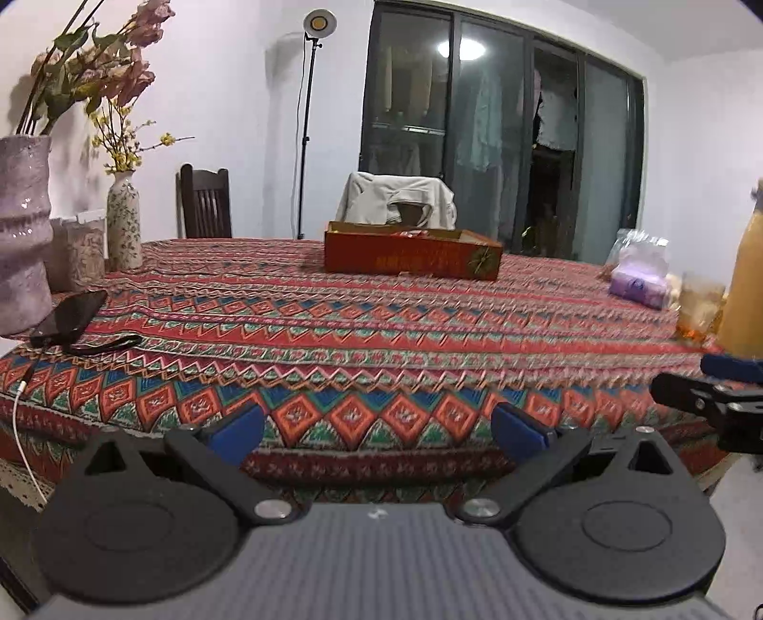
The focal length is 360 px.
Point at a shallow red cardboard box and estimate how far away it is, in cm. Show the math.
Location: (413, 255)
Endpoints: (323, 246), (502, 257)
Apparent size = √((502 - 323)² + (257 - 246)²) = 179 px
Physical size ≈ 32.1 cm
Distance = focal length · physical size / apparent size = 360 · 32.1 / 179 = 64.6 cm
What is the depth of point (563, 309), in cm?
50.7
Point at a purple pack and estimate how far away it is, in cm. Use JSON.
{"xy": [639, 286], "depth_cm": 58.9}
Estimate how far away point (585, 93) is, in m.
1.99
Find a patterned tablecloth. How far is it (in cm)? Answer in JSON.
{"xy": [382, 334], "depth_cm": 36.4}
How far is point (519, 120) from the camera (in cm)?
236.6
